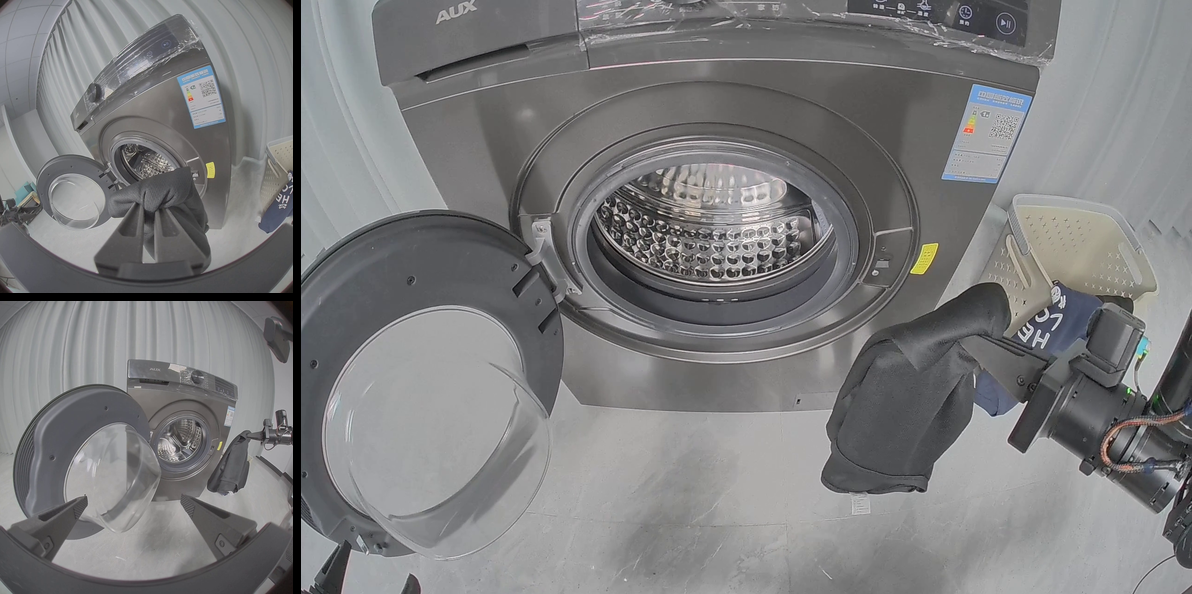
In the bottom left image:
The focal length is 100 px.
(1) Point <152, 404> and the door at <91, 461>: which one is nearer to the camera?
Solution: The door at <91, 461>.
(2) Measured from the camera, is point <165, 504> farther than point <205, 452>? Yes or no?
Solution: Yes.
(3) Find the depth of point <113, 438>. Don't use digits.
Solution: Two hundred millimetres.
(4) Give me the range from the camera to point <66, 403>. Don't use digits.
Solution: One hundred eight millimetres.
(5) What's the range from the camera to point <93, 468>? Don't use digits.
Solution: One hundred fifty-six millimetres.
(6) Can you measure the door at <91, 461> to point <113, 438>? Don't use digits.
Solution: Sixty-nine millimetres.
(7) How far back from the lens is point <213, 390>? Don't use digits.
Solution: Three hundred eighty-nine millimetres.
